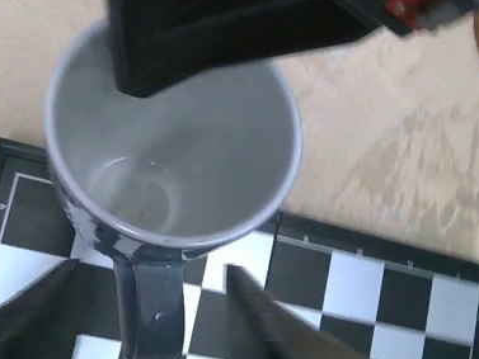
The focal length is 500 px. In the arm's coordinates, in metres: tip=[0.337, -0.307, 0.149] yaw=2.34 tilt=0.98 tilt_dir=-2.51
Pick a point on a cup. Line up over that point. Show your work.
Cup: at (164, 176)
Spot straight below the gripper: (152, 274)
Offset right in the image ≈ 0.011 m
Offset up in the image ≈ 0.036 m
Image right, in the arm's axes = (cos(yaw), sin(yaw)) = (cos(2.34), sin(2.34)) = (-0.696, 0.718)
Image up, in the arm's axes = (-sin(yaw), cos(yaw)) = (-0.718, -0.696)
Move = offset right × image right + offset up × image up = 0.011 × (-0.696, 0.718) + 0.036 × (-0.718, -0.696) = (-0.034, -0.017) m
Target = tip + move = (0.337, -0.307) + (-0.034, -0.017) = (0.303, -0.324) m
Length of the move = √((-0.034)² + (-0.017)²) = 0.038 m
Already lined up (within 0.02 m)? 0.038 ≥ 0.02, so no
